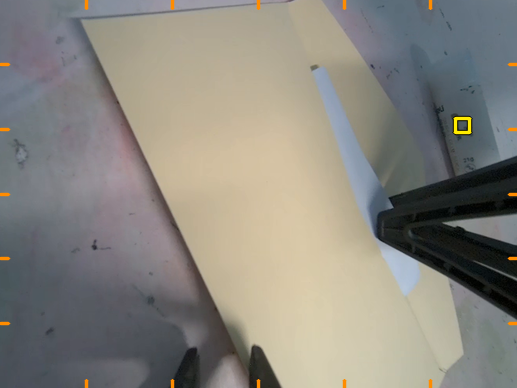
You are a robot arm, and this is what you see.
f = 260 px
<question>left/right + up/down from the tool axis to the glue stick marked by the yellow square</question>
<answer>right 170 mm, up 54 mm</answer>
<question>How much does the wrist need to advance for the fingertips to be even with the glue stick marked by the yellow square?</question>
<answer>124 mm</answer>
